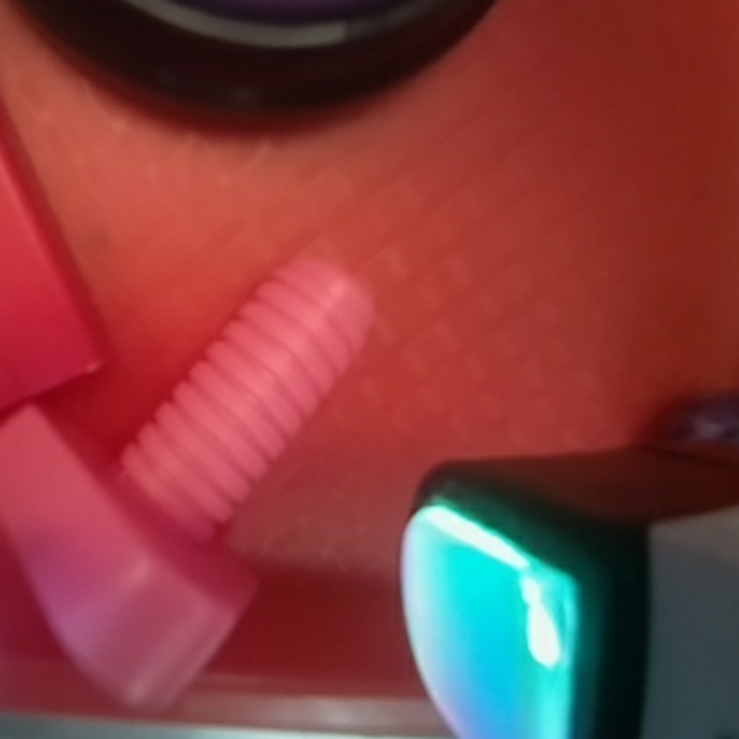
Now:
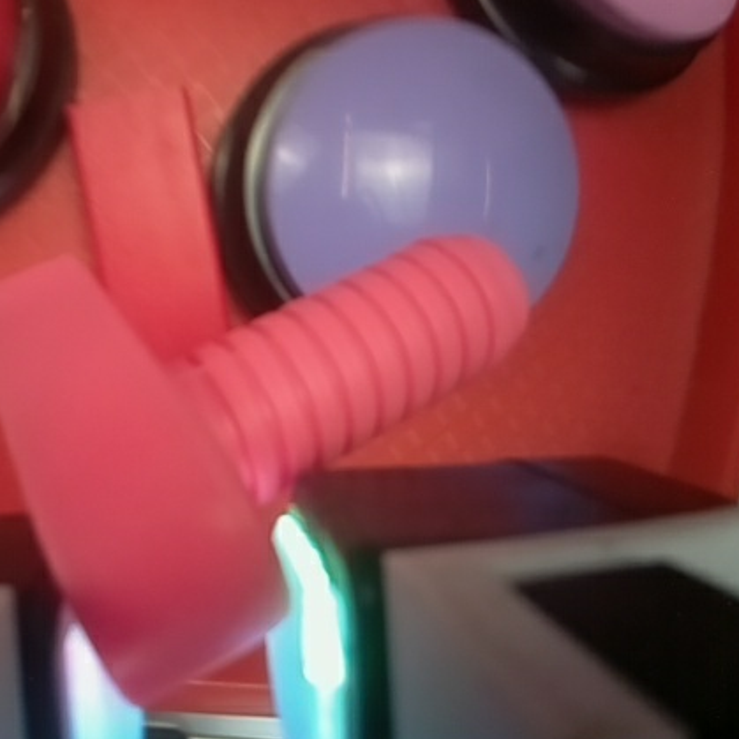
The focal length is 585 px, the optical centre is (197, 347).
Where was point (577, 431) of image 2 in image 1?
[594, 263]
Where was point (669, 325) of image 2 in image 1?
[726, 113]
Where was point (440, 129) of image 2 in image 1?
out of view
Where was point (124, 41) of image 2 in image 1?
out of view
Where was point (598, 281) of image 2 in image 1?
[626, 26]
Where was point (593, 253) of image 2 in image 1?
out of view
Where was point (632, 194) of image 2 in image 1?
out of view
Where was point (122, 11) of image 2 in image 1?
out of view
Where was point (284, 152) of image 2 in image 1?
out of view
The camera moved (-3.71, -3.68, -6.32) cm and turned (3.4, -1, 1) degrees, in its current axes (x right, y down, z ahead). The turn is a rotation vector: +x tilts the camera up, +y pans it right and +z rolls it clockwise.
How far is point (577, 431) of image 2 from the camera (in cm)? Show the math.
Match in image 1: (594, 263)
Lens distortion: too large to triangulate
Depth by eye ≈ 17.1 cm
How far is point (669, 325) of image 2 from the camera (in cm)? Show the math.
Match in image 1: (726, 113)
Lens distortion: too large to triangulate
Depth by eye ≈ 17.1 cm
